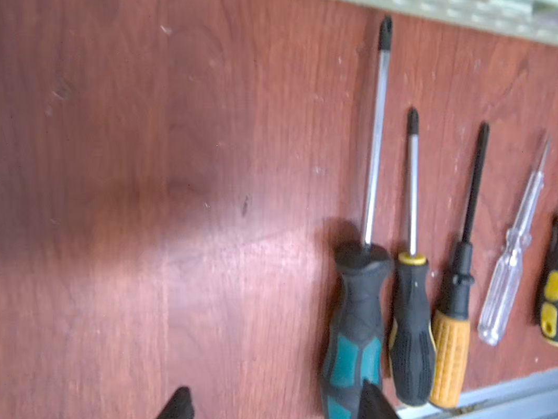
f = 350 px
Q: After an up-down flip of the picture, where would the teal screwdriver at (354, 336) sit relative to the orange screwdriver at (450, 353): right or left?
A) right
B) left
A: B
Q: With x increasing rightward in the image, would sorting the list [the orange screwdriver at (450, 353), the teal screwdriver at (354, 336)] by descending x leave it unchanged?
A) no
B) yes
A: B
